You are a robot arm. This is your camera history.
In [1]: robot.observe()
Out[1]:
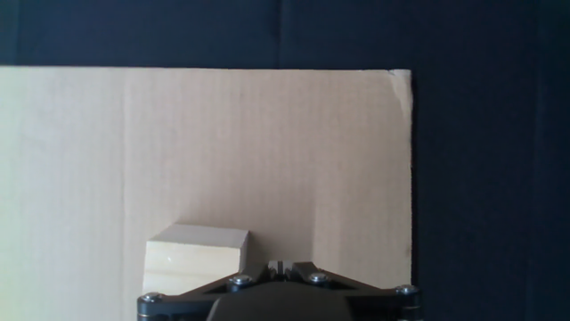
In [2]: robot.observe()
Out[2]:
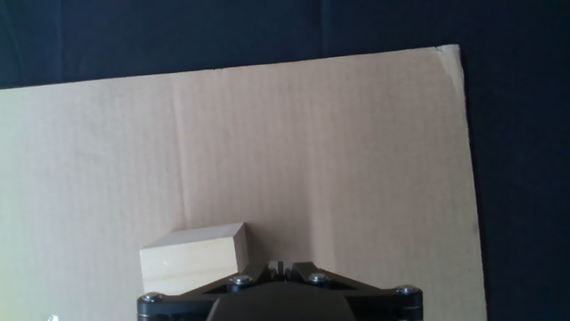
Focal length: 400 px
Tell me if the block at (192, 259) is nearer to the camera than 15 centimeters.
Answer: No.
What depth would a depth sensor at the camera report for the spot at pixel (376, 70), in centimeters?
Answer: Approximately 32.0 centimeters.
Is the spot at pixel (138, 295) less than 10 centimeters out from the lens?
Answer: No.
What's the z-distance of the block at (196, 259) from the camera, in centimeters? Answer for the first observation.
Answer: Approximately 25.7 centimeters.
